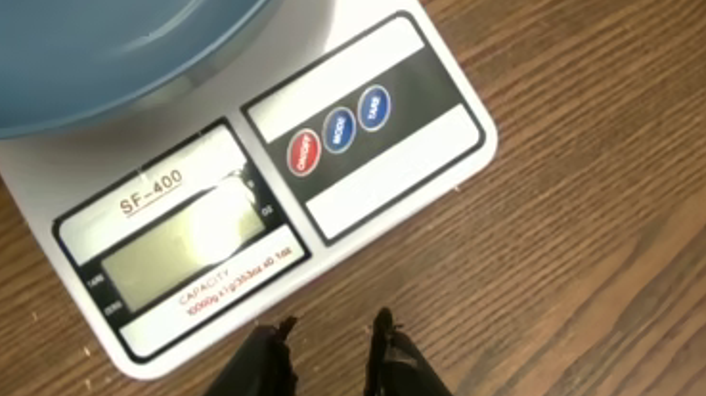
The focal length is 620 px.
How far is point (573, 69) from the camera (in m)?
0.24
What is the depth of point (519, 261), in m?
0.23
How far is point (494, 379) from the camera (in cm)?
21.9
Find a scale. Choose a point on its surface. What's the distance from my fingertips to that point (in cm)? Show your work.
Where the fingertips would meet: at (330, 360), depth: about 9.5 cm
Scale: at (196, 203), depth: about 20.8 cm
Ahead = object depth - fingertip depth = 20.8 - 9.5 = 11.3 cm
Right of the fingertips: about -4.6 cm
Down from the fingertips: about -1.2 cm
Total distance = sqrt(ahead^2 + right^2 + down^2) = sqrt(11.3^2 + (-4.6)^2 + (-1.2)^2) = 12.3 cm
